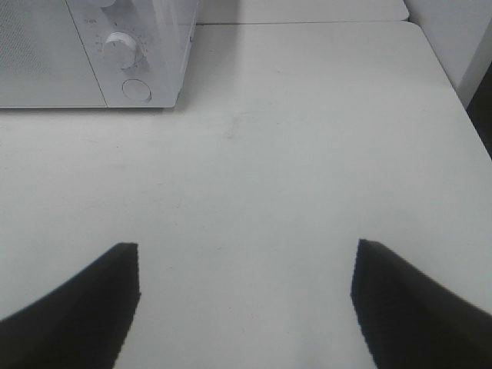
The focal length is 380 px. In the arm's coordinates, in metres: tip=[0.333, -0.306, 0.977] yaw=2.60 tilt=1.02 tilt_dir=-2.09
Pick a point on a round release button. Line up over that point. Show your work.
Round release button: pixel (135, 90)
Where the gripper would land: below the picture
Error right in the picture ~ -0.143 m
Error up in the picture ~ 0.340 m
Picture right, in the arm's axes = (cos(yaw), sin(yaw)) = (cos(2.60), sin(2.60)) = (-0.857, 0.516)
Picture up, in the arm's axes = (-sin(yaw), cos(yaw)) = (-0.516, -0.857)
Move = error right * picture right + error up * picture up = -0.143 * (-0.857, 0.516) + 0.340 * (-0.516, -0.857) = (-0.053, -0.365) m
Target = tip + move = (0.333, -0.306) + (-0.053, -0.365) = (0.280, -0.671) m
Distance to move = sqrt((-0.053)**2 + (-0.365)**2) = 0.369 m
Lined up before the move (within 0.02 m)? 0.369 >= 0.02, so no
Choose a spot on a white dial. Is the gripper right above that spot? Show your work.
White dial: pixel (121, 51)
Where the gripper would land: below the picture
Error right in the picture ~ -0.140 m
Error up in the picture ~ 0.328 m
Picture right, in the arm's axes = (cos(yaw), sin(yaw)) = (cos(2.60), sin(2.60)) = (-0.857, 0.516)
Picture up, in the arm's axes = (-sin(yaw), cos(yaw)) = (-0.516, -0.857)
Move = error right * picture right + error up * picture up = -0.140 * (-0.857, 0.516) + 0.328 * (-0.516, -0.857) = (-0.049, -0.353) m
Target = tip + move = (0.333, -0.306) + (-0.049, -0.353) = (0.284, -0.659) m
Distance to move = sqrt((-0.049)**2 + (-0.353)**2) = 0.356 m
Lined up (within 0.02 m)? 0.356 >= 0.02, so no
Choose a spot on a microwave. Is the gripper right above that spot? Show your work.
Microwave: pixel (72, 53)
Where the gripper would land: below the picture
Error right in the picture ~ -0.206 m
Error up in the picture ~ 0.348 m
Picture right, in the arm's axes = (cos(yaw), sin(yaw)) = (cos(2.60), sin(2.60)) = (-0.857, 0.516)
Picture up, in the arm's axes = (-sin(yaw), cos(yaw)) = (-0.516, -0.857)
Move = error right * picture right + error up * picture up = -0.206 * (-0.857, 0.516) + 0.348 * (-0.516, -0.857) = (-0.003, -0.405) m
Target = tip + move = (0.333, -0.306) + (-0.003, -0.405) = (0.330, -0.711) m
Distance to move = sqrt((-0.003)**2 + (-0.405)**2) = 0.405 m
Lined up (within 0.02 m)? 0.405 >= 0.02, so no
